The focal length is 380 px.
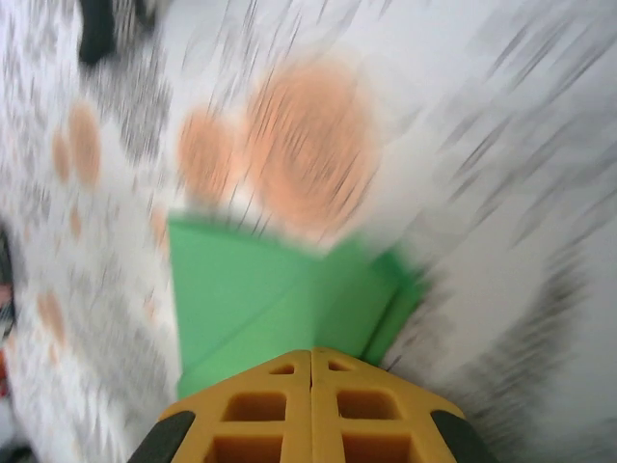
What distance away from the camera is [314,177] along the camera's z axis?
8.7cm

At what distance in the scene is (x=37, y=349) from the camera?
366 mm

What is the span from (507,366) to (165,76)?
0.124 meters

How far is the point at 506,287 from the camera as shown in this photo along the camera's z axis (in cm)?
6.2

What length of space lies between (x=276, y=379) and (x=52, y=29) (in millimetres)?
211

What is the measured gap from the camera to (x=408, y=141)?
2.75 inches

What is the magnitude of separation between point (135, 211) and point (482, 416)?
142 mm

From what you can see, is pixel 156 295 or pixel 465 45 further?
pixel 156 295

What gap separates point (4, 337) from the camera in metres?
0.432

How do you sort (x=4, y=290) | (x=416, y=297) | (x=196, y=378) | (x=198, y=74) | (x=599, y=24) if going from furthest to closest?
(x=4, y=290) > (x=196, y=378) > (x=198, y=74) > (x=416, y=297) > (x=599, y=24)

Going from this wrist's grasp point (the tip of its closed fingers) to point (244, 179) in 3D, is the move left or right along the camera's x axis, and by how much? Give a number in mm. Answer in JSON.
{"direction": "left", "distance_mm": 18}

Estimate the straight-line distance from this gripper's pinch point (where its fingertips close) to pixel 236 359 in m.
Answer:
0.034

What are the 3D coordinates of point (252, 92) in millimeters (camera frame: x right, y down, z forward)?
(-15, -35, 96)

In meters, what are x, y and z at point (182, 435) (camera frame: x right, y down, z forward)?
(-0.019, 0.031, 0.058)

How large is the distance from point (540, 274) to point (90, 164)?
194 millimetres

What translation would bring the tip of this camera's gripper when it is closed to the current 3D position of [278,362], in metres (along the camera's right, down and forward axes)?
(-0.007, -0.005, -0.011)

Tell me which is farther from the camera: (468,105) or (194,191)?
(194,191)

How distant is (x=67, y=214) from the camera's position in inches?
8.77

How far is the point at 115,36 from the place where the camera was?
13.0cm

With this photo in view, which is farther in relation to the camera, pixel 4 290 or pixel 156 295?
pixel 4 290

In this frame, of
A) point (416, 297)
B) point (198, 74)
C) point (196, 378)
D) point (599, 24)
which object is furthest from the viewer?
point (196, 378)

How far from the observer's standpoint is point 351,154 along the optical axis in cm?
7.9

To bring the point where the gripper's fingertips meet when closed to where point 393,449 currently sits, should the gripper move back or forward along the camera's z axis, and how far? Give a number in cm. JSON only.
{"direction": "back", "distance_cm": 3.3}

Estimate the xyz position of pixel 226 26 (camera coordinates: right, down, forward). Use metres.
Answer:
(-0.022, -0.054, 0.099)

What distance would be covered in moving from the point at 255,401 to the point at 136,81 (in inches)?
4.77

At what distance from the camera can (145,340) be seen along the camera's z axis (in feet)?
0.567

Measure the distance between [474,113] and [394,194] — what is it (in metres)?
0.020
